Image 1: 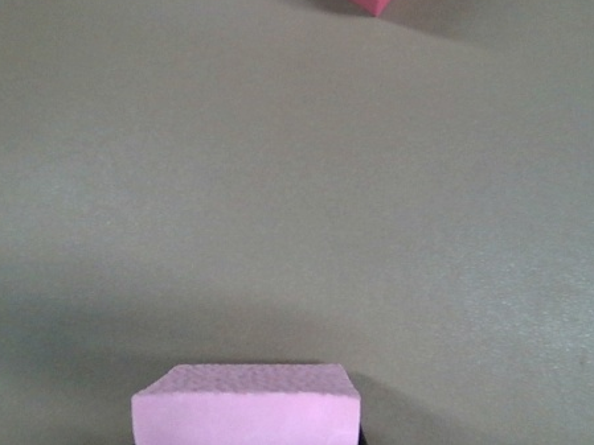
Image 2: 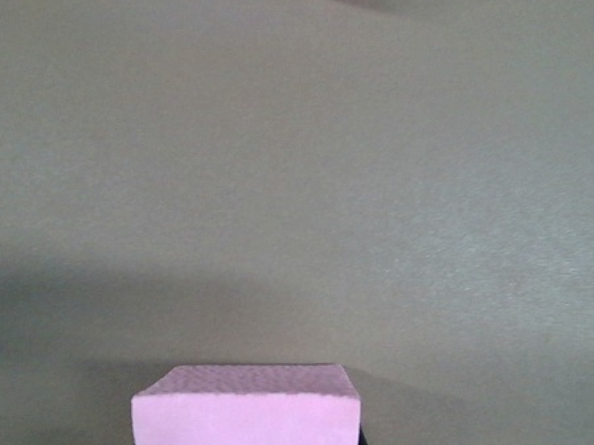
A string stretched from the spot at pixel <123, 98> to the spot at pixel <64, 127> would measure 25 millimetres.
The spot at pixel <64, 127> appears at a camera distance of 195 millimetres.
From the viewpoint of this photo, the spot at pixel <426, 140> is 195 millimetres away.
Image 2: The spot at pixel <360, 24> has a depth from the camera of 200 millimetres.
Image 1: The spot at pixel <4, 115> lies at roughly 229 millimetres from the camera.
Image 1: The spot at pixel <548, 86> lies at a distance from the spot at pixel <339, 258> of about 107 millimetres.
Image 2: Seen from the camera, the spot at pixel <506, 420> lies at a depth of 184 millimetres.
